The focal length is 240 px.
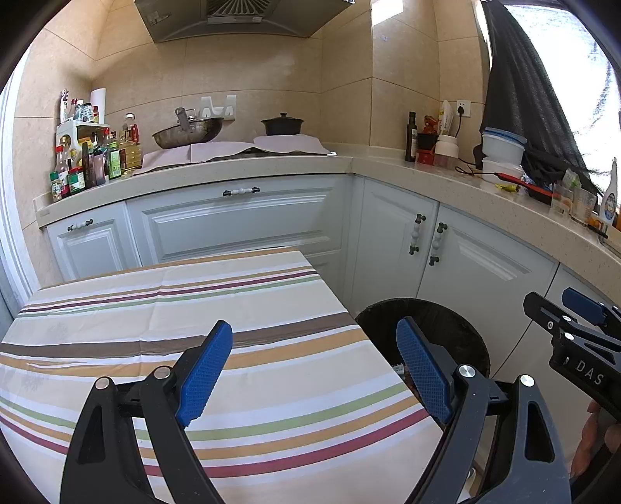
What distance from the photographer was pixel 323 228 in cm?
90.6

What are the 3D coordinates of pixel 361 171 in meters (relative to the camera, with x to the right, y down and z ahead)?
(0.164, -0.308, 0.771)

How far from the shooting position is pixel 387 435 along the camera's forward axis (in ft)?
0.56

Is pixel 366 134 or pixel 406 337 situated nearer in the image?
pixel 406 337

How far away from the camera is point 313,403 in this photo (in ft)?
0.68

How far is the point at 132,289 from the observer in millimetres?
354

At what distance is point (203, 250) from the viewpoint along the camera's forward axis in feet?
2.45

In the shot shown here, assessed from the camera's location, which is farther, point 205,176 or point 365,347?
point 205,176

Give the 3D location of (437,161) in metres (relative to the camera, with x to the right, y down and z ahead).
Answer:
(0.534, -0.428, 0.868)

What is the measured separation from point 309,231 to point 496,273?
0.65 metres

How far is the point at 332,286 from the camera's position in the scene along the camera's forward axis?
1065 millimetres

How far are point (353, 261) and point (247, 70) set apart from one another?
44.64 inches

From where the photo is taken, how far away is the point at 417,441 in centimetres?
16.1

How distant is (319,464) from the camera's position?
0.489 ft

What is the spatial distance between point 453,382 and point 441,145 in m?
1.04

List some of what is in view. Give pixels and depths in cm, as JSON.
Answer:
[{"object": "wok", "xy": [186, 134], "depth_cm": 69.8}, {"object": "bin", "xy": [458, 330], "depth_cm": 41.6}, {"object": "striped tablecloth", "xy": [155, 310], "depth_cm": 31.4}, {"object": "black pot", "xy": [281, 126], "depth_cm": 89.5}]

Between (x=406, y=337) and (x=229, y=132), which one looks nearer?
(x=406, y=337)

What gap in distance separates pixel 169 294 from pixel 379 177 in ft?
2.14
